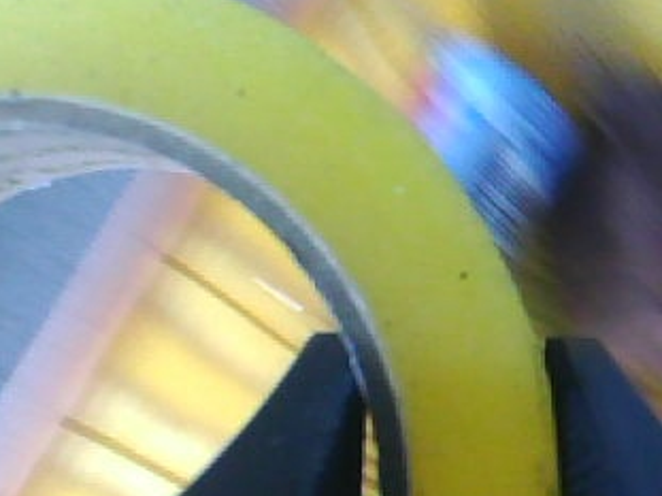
- point (233, 352) depth estimate: 296 millimetres
- depth reading for point (247, 45): 105 millimetres
- d(point (233, 352), point (316, 190)): 196 millimetres
